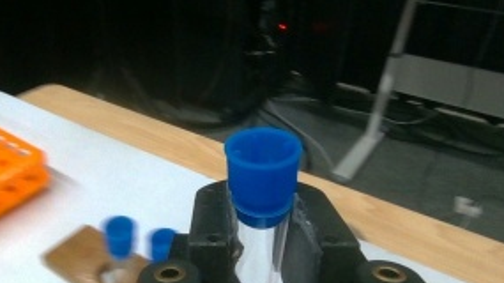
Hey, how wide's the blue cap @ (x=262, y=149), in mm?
12 mm
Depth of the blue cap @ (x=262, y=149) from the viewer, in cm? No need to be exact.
7 cm
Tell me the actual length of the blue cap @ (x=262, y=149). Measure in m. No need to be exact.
0.02 m
